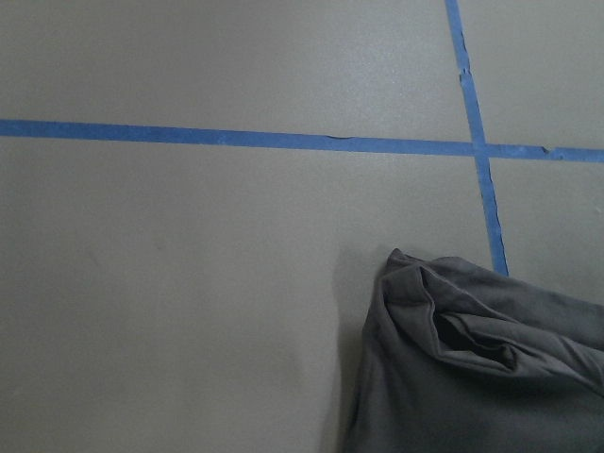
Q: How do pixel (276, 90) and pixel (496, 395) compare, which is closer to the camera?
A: pixel (496, 395)
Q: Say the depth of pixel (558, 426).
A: about 238 mm
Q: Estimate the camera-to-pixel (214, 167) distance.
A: about 255 mm
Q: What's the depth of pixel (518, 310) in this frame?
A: about 258 mm
